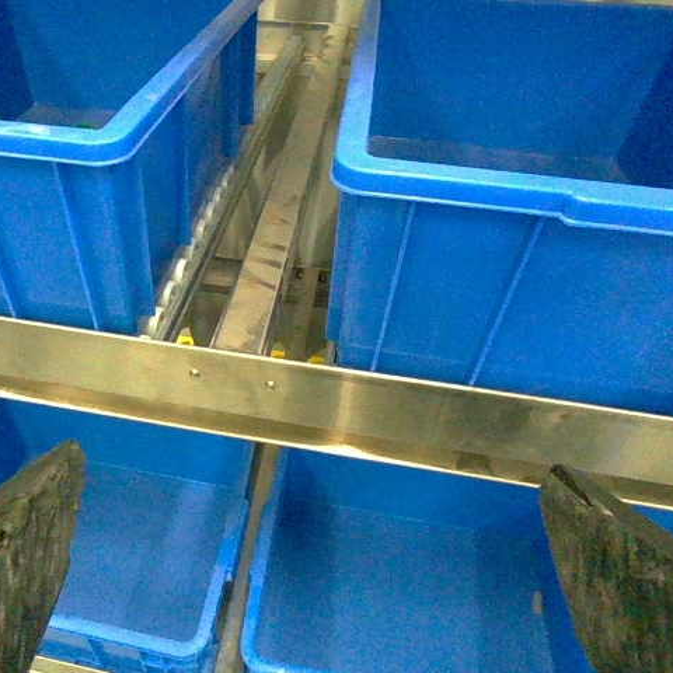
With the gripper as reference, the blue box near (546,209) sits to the right.
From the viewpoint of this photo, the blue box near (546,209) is 0.272 metres away.
